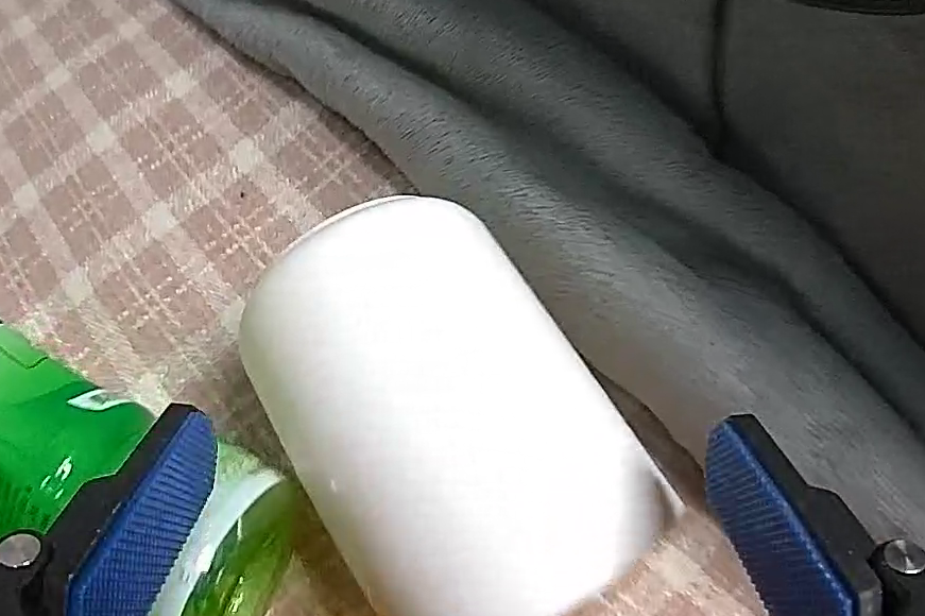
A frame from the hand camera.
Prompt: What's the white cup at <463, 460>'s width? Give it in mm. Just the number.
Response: 63

